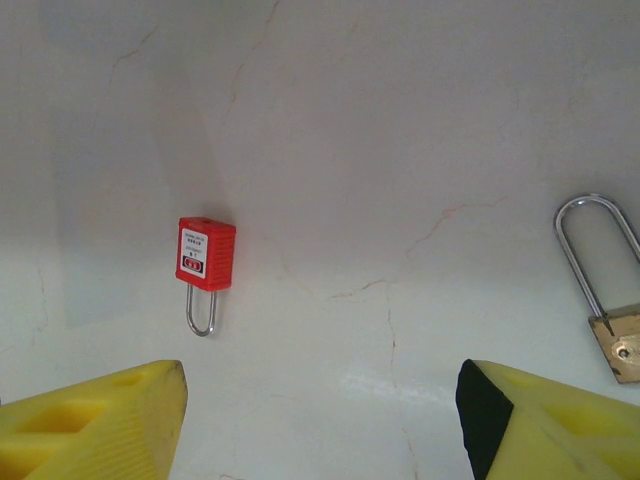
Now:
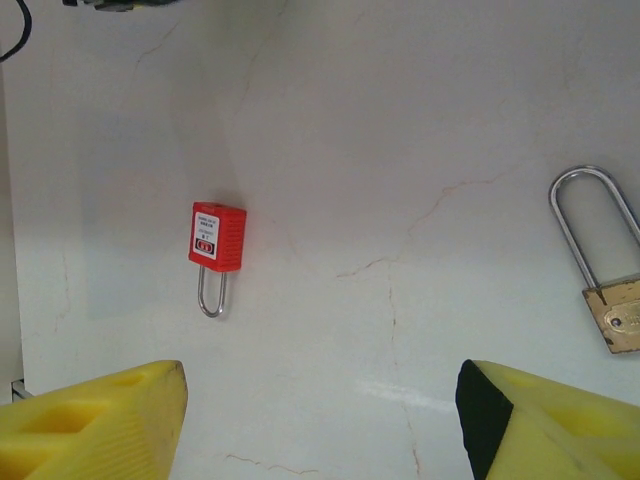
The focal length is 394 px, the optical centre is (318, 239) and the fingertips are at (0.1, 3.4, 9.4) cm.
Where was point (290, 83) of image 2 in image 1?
[279, 95]
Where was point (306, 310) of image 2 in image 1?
[301, 331]
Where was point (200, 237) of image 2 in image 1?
[187, 255]
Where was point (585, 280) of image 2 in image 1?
[591, 308]
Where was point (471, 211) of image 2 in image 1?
[472, 234]
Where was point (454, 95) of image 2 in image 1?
[453, 115]
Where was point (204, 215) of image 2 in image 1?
[191, 232]
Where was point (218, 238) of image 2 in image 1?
[207, 256]
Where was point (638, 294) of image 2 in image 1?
out of view
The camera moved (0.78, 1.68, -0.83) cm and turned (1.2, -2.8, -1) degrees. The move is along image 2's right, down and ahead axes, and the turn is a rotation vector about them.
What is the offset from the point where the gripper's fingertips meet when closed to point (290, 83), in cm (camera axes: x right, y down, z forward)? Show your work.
Same point in image 1: (279, 95)
Lens distortion: small
With the camera's turn undone = (279, 95) rotated by (-1.2, 2.8, 1) degrees = (301, 104)
Shift in y = 104 - 83 = 21 px
Pixels from centre = 104 - 239 = -135 px
Depth = (focal length * move down - pixels from centre * move ahead) / shift = (394 * 1.68 - (-135) * (-0.83)) / 21 = (661.92 - 112.05) / 21 = 549.87 / 21 = 26.2 cm
Right of the camera = (x - centre x) * depth / focal length = (290 - 318) * 26.2 / 394 = -1.9 cm
Down from the camera = (y - centre y) * depth / focal length = (83 - 239) * 26.2 / 394 = -10.4 cm
Offset = (right, down, depth) - fingertips = (-1.9, -10.4, 26.2) - (0.1, 3.4, 9.4) = (-2.0, -13.8, 16.8) cm
Between the fingers? no
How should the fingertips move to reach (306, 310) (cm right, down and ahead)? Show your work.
Same point in image 1: (301, 331)
Lens distortion: small
With the camera's turn undone = (301, 331) rotated by (-1.2, 2.8, 1) degrees = (319, 340)
Shift in y = 340 - 310 = 30 px
Pixels from centre = 340 - 239 = 101 px
Depth = (focal length * move down - pixels from centre * move ahead) / shift = (394 * 1.68 - 101 * (-0.83)) / 30 = (661.92 - (-83.83)) / 30 = 745.75 / 30 = 24.9 cm
Right of the camera = (x - centre x) * depth / focal length = (306 - 318) * 24.9 / 394 = -0.8 cm
Down from the camera = (y - centre y) * depth / focal length = (310 - 239) * 24.9 / 394 = 4.5 cm
Offset = (right, down, depth) - fingertips = (-0.8, 4.5, 24.9) - (0.1, 3.4, 9.4) = (-0.9, 1.1, 15.5) cm
Between the fingers? no
